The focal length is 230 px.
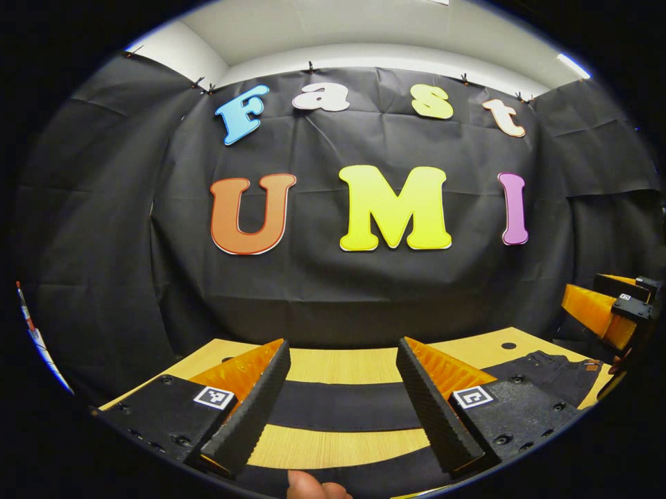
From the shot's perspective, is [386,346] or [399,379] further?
[386,346]

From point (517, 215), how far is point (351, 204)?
1.971 feet

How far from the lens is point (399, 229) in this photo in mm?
613

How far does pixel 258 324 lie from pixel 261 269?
0.20 metres

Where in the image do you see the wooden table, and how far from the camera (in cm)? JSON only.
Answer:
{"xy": [349, 364], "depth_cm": 53.0}

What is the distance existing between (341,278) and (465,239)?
1.328 ft

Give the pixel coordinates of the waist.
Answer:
(553,371)

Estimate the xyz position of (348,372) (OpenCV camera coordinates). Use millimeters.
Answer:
(34, 354, 483)

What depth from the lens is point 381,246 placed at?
615 millimetres

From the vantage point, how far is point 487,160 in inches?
23.62

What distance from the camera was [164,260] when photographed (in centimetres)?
66.3

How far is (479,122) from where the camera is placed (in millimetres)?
608

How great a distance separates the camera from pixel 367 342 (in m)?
0.62

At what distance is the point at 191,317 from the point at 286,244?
0.51 metres

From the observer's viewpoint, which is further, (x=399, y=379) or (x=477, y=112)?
(x=477, y=112)

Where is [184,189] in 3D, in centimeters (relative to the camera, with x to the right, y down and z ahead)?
(-55.8, -25.4, 66.7)

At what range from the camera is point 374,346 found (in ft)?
2.04

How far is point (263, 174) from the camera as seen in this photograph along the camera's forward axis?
26.49 inches
